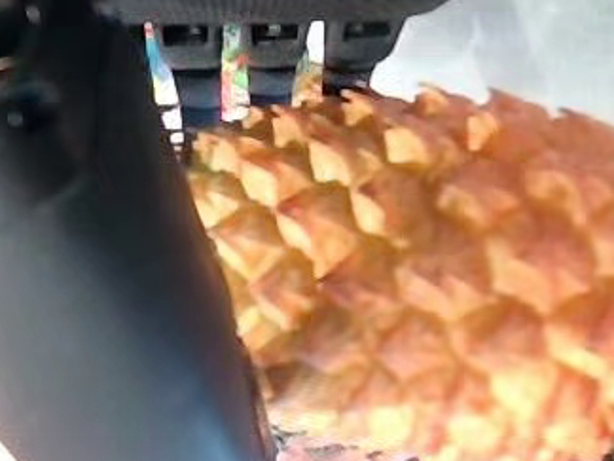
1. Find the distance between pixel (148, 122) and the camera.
The camera is 6.5 cm from pixel (148, 122).
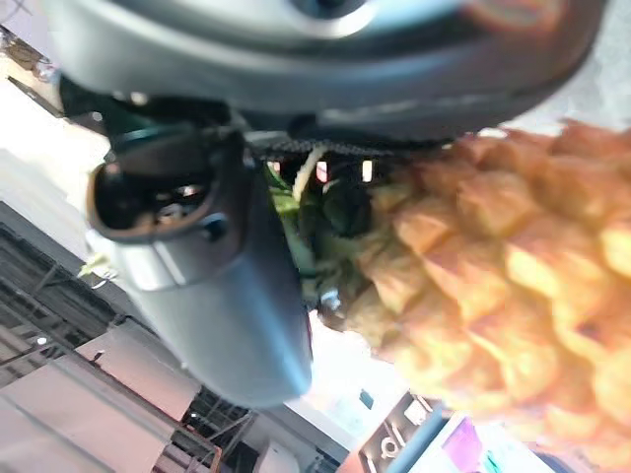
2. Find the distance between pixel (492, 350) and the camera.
The camera is 8.1 cm from pixel (492, 350).
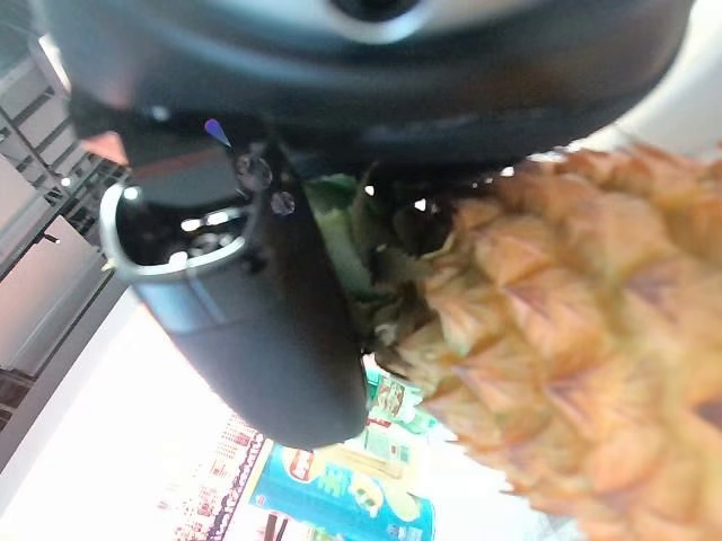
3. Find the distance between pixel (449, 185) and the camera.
The camera is 8.3 cm from pixel (449, 185).
